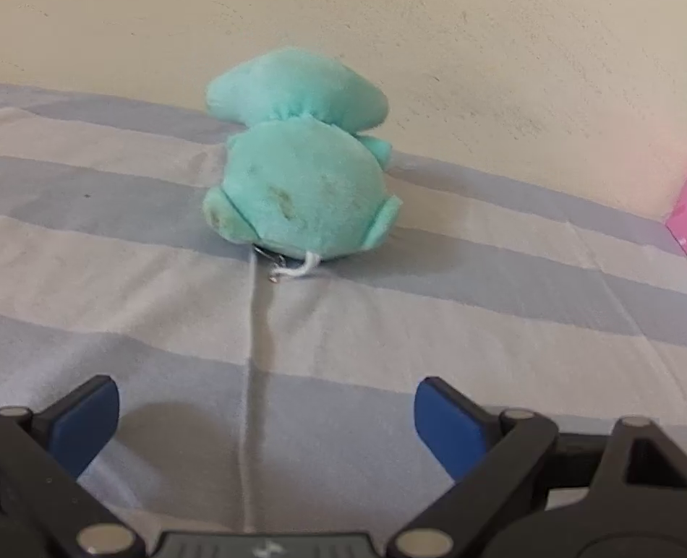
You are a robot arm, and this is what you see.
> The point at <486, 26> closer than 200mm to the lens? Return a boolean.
False
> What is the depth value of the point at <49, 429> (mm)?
91mm
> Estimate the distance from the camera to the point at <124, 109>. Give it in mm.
329mm
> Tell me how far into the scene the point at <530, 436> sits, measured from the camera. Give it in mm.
93mm
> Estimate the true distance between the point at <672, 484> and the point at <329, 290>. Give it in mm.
167mm
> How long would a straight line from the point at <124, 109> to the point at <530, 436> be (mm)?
330mm
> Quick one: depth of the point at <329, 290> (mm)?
226mm
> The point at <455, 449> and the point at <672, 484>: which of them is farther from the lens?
The point at <455, 449>
